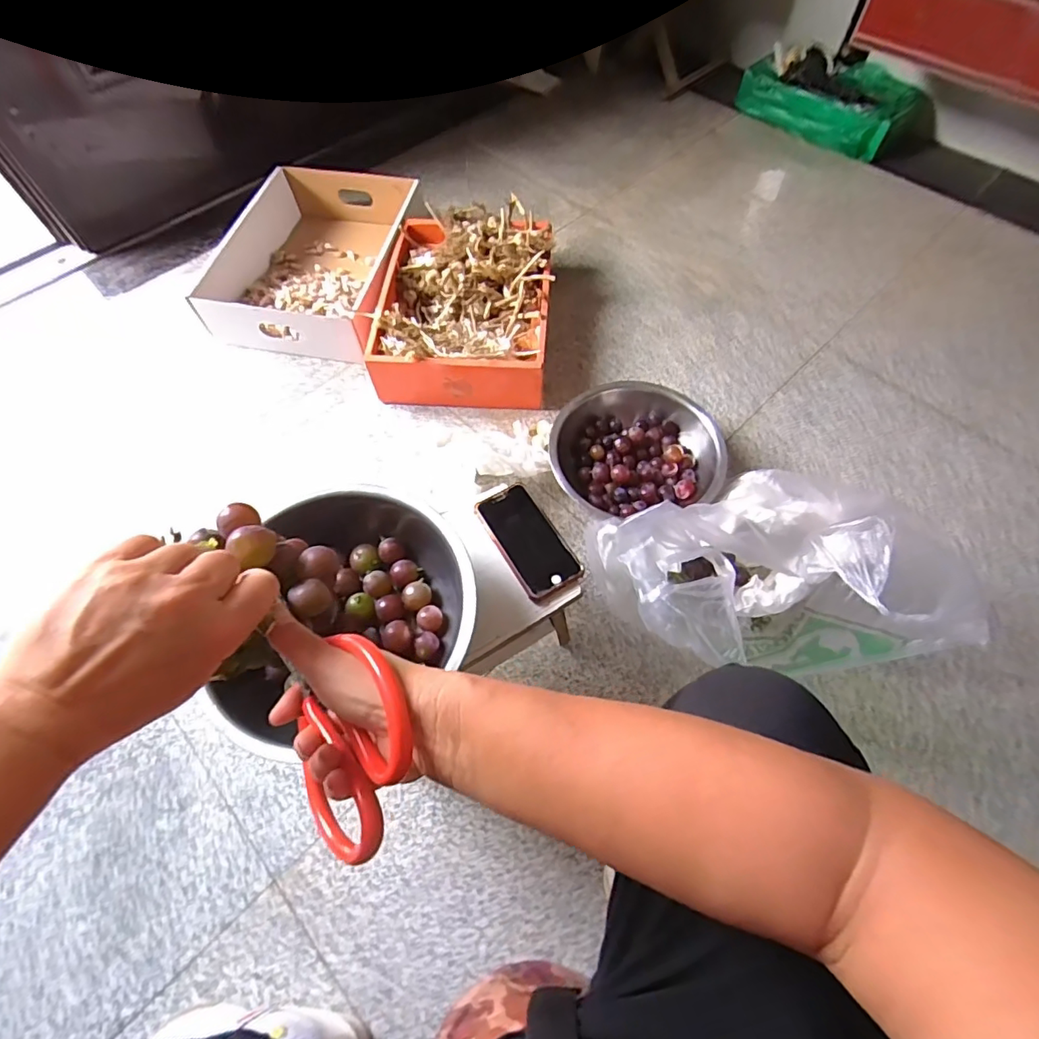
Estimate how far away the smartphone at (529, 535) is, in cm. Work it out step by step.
Edge pixels: (494, 492), (559, 590)
True span parallel to the image plane ≈ 13.4 cm
Span in pixels = √((559 − 494)² + (590 − 492)²) = 118 px
Focal length ≈ 530 px
Distance from the camera = focal length × true span / span in pixels = 530 × 13.4 / 118 = 60.2 cm
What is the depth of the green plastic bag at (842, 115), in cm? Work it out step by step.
Edge pixels: (745, 70), (911, 129)
True span parallel to the image plane ≈ 44.5 cm
Span in pixels = √((911 − 745)² + (129 − 70)²) = 176 px
Distance from the camera = focal length × true span / span in pixels = 530 × 44.5 / 176 = 134.0 cm
